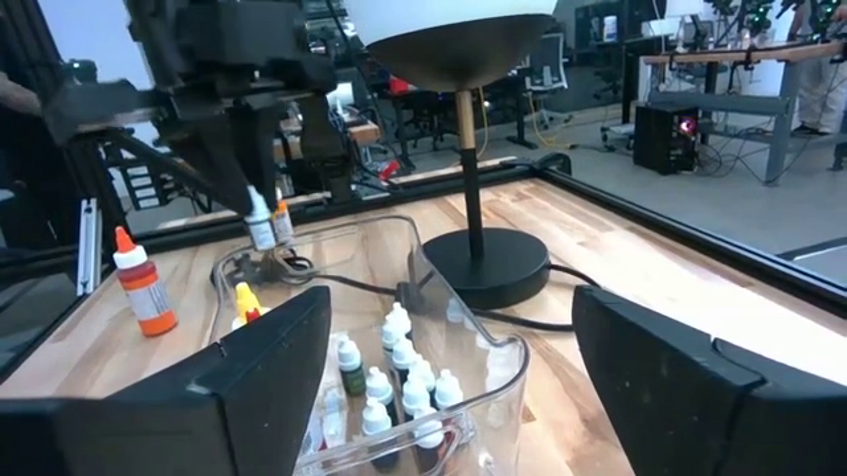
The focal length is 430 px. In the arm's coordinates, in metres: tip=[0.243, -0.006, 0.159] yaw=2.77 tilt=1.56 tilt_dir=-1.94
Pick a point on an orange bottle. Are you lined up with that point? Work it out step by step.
Orange bottle: pixel (139, 286)
Where the gripper would land if it went straight down: below the picture
Gap right in the picture ≈ -0.323 m
Gap up in the picture ≈ 0.297 m
Picture right, in the arm's axes = (cos(yaw), sin(yaw)) = (cos(2.77), sin(2.77)) = (-0.932, 0.363)
Picture up, in the arm's axes = (-sin(yaw), cos(yaw)) = (-0.363, -0.932)
Move = gap right × picture right + gap up × picture up = -0.323 × (-0.932, 0.363) + 0.297 × (-0.363, -0.932) = (0.193, -0.394) m
New position = tip + move = (0.243, -0.006) + (0.193, -0.394) = (0.436, -0.400) m
Length of the move = √(0.193² + (-0.394)²) = 0.439 m
Lined up (within 0.02 m)? 0.439 ≥ 0.02, so no
